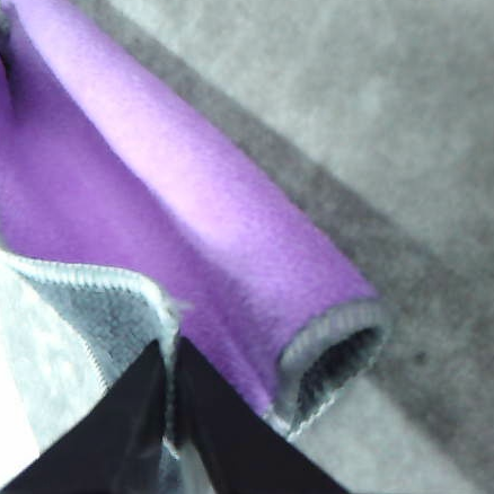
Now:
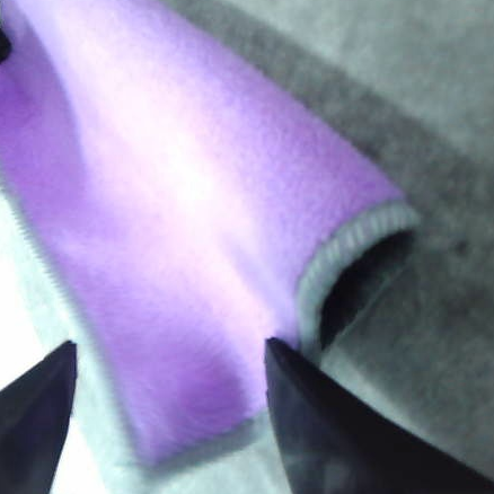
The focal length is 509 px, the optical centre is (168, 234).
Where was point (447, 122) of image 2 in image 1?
[407, 245]
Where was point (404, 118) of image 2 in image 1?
[371, 236]
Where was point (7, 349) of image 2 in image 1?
out of view
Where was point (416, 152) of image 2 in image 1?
[381, 267]
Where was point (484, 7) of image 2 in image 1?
[439, 154]
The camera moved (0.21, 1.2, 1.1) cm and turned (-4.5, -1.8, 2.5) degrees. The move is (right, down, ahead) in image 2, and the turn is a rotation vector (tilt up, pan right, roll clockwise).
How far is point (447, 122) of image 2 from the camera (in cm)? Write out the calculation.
Match in image 1: (407, 245)
Lens distortion: small
Without the rotation = (407, 245) rotated by (4.5, 1.8, -2.5) degrees = (427, 194)
Parallax in y = 194 - 122 = 72 px
Pixels from centre = 194 - 234 = -40 px
Depth = (focal length * move down - pixels from centre * move ahead) / parallax = (509 * 1.2 - (-40) * 1.1) / 72 = (610.8 - (-44)) / 72 = 654.8 / 72 = 9.1 cm
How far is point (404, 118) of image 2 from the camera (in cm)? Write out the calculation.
Match in image 1: (371, 236)
Lens distortion: small
Without the rotation = (371, 236) rotated by (4.5, 1.8, -2.5) degrees = (390, 186)
Parallax in y = 186 - 118 = 68 px
Pixels from centre = 186 - 234 = -48 px
Depth = (focal length * move down - pixels from centre * move ahead) / parallax = (509 * 1.2 - (-48) * 1.1) / 68 = (610.8 - (-52.8)) / 68 = 663.6 / 68 = 9.8 cm
